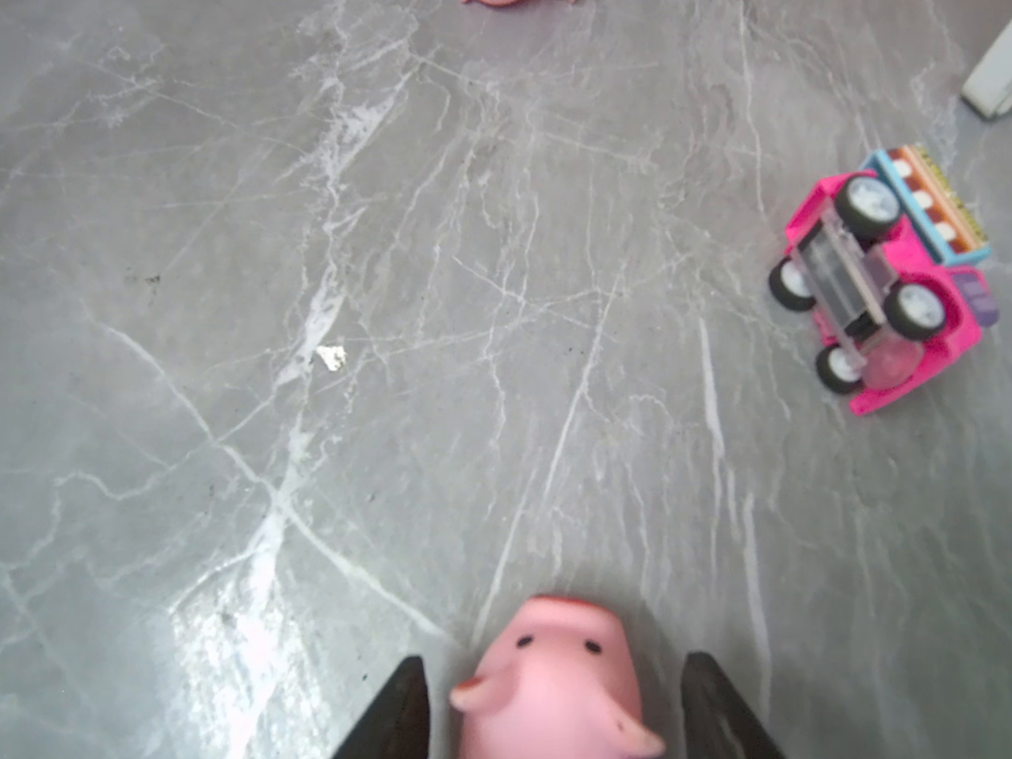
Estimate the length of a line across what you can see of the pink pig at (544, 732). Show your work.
Actual size ≈ 3.0 cm
Endpoints: (462, 732), (652, 732)
Size in pixels = 652 − 462 = 190 px
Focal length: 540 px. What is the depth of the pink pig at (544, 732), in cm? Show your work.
Distance from the camera = focal length × actual size ÷ size in pixels = 540 × 3.0 ÷ 190 = 8.5 cm
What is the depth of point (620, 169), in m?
0.152
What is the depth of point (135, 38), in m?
0.172
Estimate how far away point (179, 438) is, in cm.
12.5
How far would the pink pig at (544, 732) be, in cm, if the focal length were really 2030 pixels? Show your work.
Distance from the camera = focal length × actual size ÷ size in pixels = 2030 × 3.0 ÷ 190 = 32.1 cm
